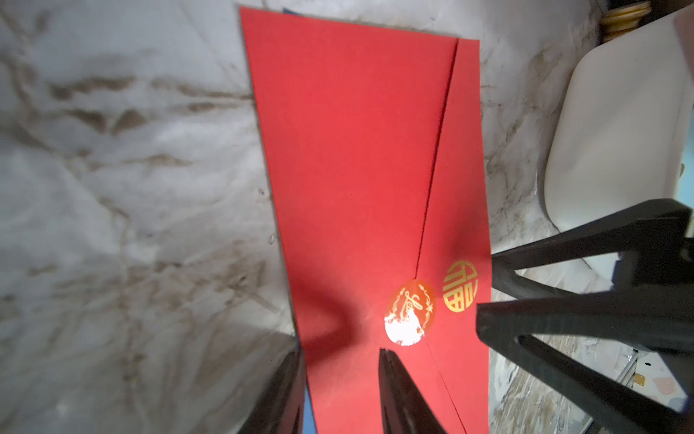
Q1. from the fingertips to the orange sticker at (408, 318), what's the x, y, z offset in m? axes are x right, y down, z forward.
A1. (0.032, -0.008, 0.023)

Q2. Give the vector from the gripper fingertips to the red envelope in m, in the camera frame with x right, y down, z forward.
A2. (0.009, -0.097, 0.000)

